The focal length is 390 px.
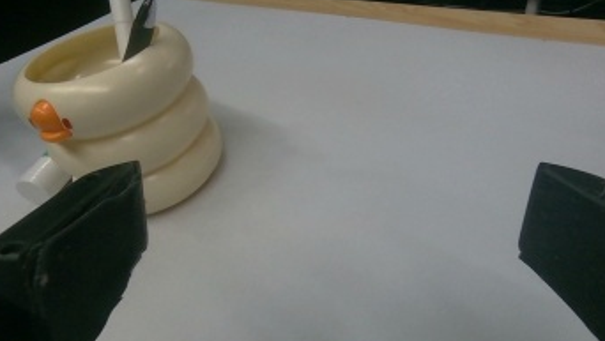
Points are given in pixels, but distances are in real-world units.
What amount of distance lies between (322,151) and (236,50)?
0.209m

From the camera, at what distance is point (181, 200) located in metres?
0.244

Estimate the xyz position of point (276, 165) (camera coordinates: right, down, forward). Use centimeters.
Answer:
(-1.8, -0.4, 26.8)

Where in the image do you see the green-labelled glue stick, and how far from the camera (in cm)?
[36,181], 26.1 cm

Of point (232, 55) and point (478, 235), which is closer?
point (478, 235)

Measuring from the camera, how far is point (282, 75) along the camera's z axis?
362mm

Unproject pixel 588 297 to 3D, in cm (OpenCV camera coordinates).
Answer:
(5.4, 2.4, 7.5)

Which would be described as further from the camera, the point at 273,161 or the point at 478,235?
the point at 273,161

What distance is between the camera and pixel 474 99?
288 millimetres

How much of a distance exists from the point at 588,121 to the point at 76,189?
0.968ft

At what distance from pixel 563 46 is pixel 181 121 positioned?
0.318 meters

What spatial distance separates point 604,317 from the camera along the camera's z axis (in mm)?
72

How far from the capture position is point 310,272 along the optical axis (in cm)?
20.3

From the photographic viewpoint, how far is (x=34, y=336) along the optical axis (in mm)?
57

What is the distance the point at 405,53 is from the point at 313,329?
26.8 centimetres

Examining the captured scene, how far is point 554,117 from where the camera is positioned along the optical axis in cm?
26.1

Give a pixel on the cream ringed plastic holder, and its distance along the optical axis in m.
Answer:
(122,110), 0.193 m

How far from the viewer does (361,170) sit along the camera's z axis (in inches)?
9.91

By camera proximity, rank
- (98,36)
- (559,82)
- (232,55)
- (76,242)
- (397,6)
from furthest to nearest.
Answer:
1. (397,6)
2. (232,55)
3. (559,82)
4. (98,36)
5. (76,242)
